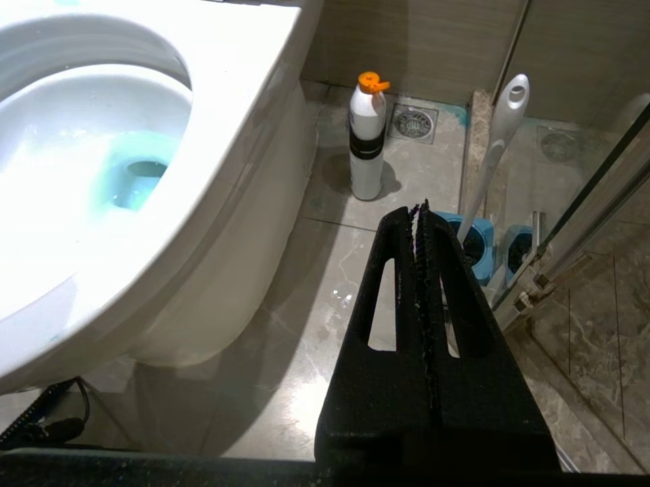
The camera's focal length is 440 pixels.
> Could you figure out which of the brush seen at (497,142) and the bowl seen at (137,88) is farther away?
the bowl
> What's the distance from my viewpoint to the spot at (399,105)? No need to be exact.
approximately 0.98m
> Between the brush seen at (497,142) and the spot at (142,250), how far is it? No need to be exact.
approximately 0.34m
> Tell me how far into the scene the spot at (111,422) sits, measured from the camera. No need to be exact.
approximately 0.70m
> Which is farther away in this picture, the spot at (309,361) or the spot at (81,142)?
the spot at (309,361)
